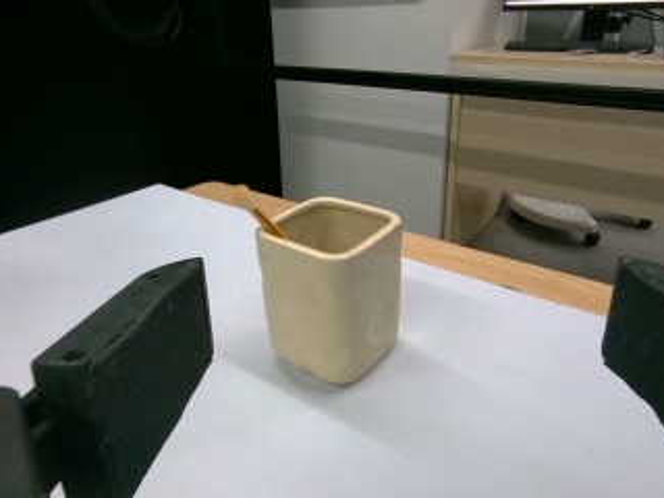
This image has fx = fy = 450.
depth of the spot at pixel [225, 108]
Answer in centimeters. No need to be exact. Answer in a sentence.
In this image, the depth of the spot at pixel [225, 108] is roughly 160 cm.

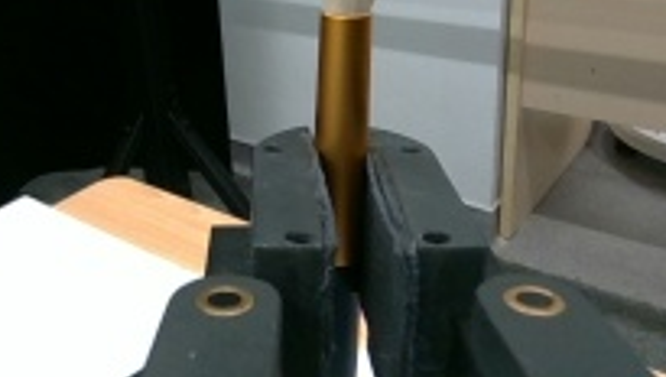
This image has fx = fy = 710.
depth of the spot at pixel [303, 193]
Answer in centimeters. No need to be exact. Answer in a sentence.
In this image, the depth of the spot at pixel [303, 193] is roughly 9 cm.

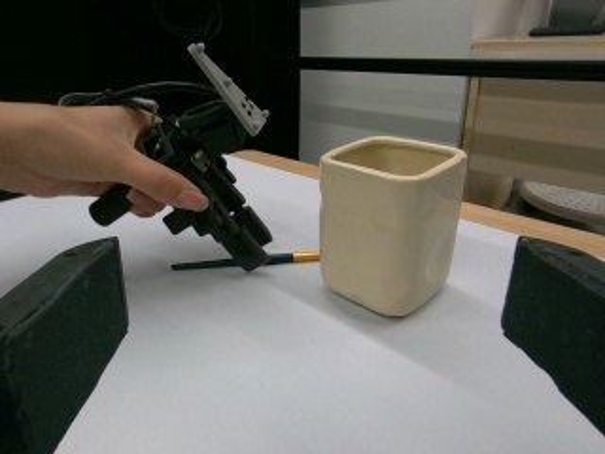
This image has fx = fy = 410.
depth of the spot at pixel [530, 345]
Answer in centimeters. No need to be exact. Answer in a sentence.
In this image, the depth of the spot at pixel [530, 345] is roughly 9 cm.

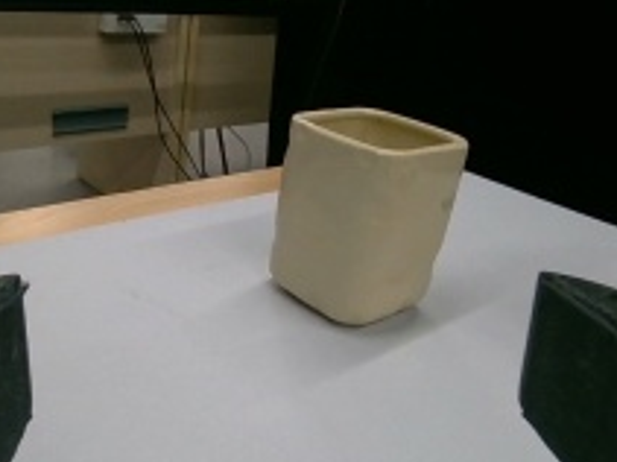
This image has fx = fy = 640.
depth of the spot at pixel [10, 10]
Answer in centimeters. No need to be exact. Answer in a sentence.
In this image, the depth of the spot at pixel [10, 10] is roughly 100 cm.

